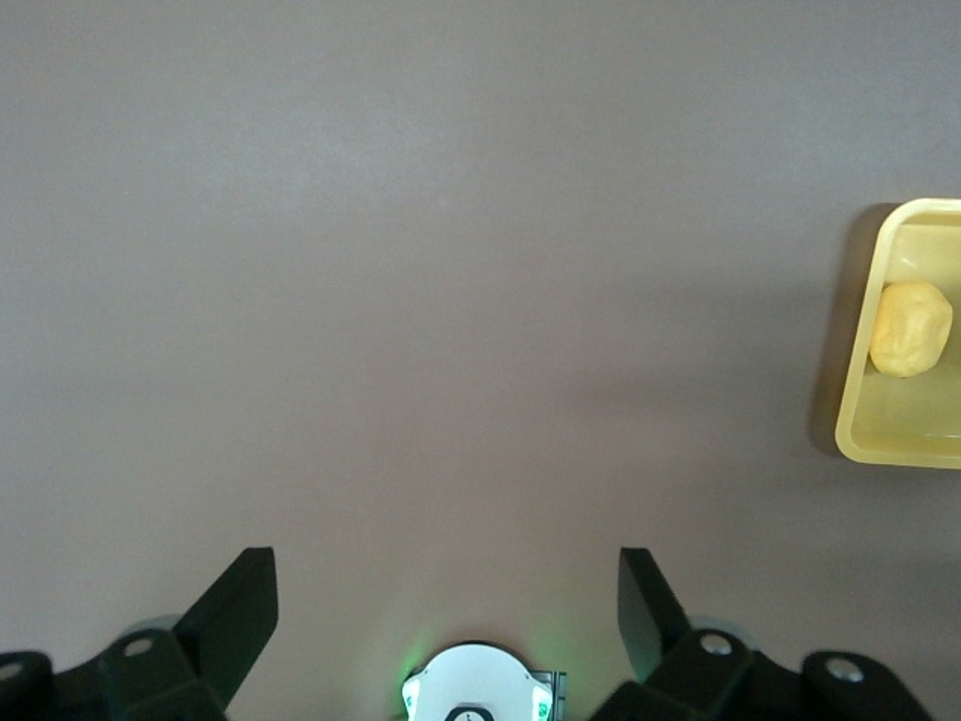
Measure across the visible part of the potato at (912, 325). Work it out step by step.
Actual size ≈ 9.2 cm
Endpoints: (901, 376), (922, 281)
Size in the image = √((922 − 901)² + (376 − 281)²) = 97 px
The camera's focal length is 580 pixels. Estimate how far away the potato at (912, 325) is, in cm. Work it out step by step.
Distance from the camera = focal length × actual size / size in the image = 580 × 9.2 / 97 = 55.0 cm
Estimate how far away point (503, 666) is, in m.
0.703
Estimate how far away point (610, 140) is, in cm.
55.7
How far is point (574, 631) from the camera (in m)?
0.698
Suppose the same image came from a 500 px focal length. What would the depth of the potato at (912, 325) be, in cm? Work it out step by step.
Distance from the camera = focal length × actual size / size in the image = 500 × 9.2 / 97 = 47.4 cm
